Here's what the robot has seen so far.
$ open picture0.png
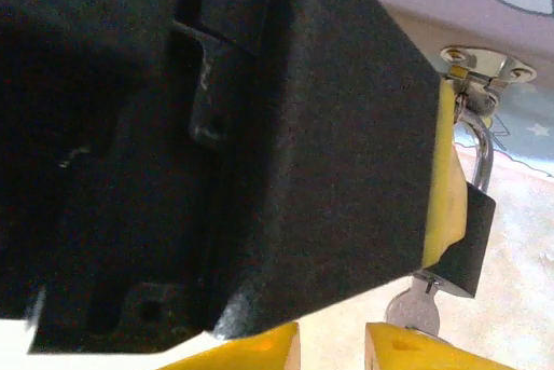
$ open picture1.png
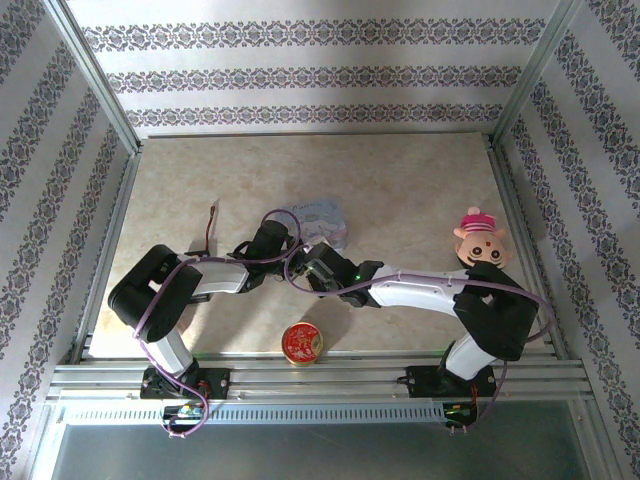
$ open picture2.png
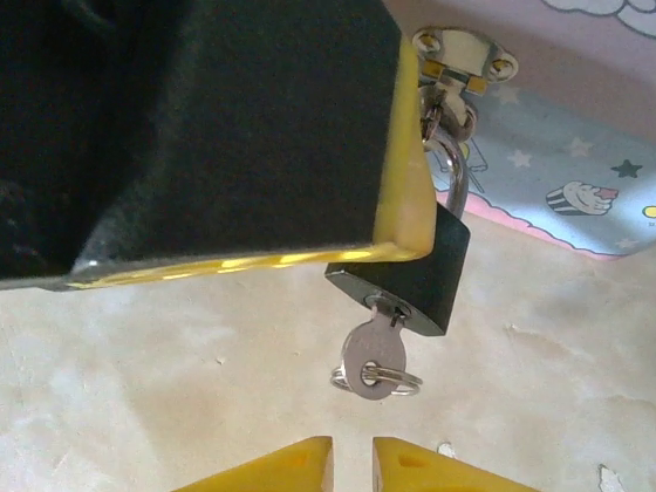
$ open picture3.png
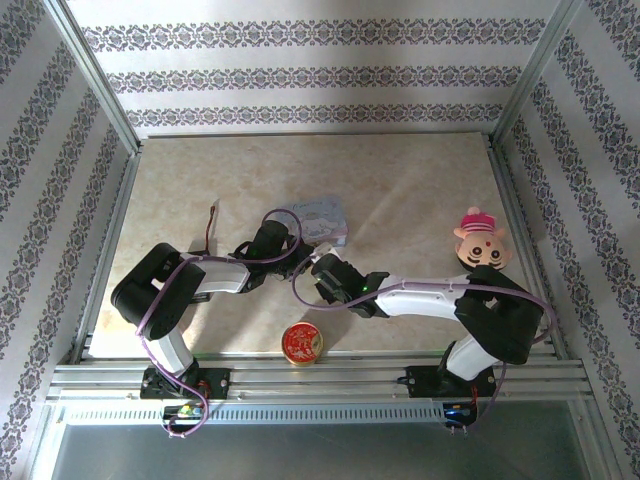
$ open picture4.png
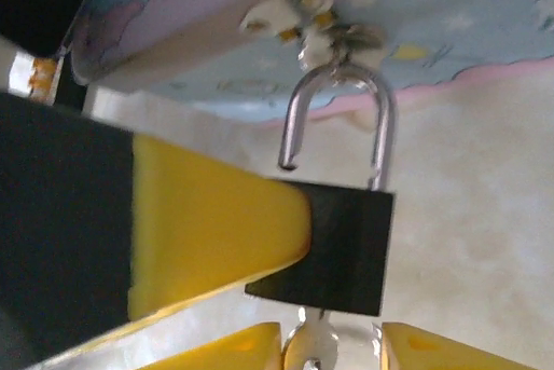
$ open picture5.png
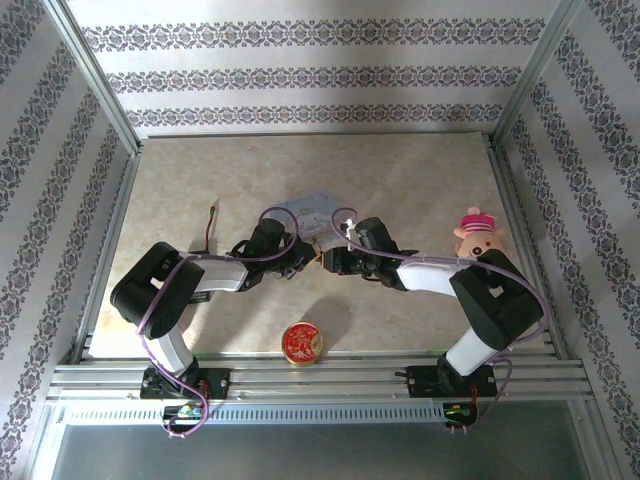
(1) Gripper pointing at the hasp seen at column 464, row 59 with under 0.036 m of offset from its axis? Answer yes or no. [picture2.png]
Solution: no
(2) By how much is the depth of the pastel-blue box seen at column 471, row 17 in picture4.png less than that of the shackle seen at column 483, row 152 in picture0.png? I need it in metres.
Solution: 0.031
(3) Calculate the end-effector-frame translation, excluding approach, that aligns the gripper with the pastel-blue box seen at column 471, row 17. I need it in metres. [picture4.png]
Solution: right 0.031; up 0.065
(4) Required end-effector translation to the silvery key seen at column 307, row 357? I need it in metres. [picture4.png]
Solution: left 0.006; down 0.007; forward 0.003
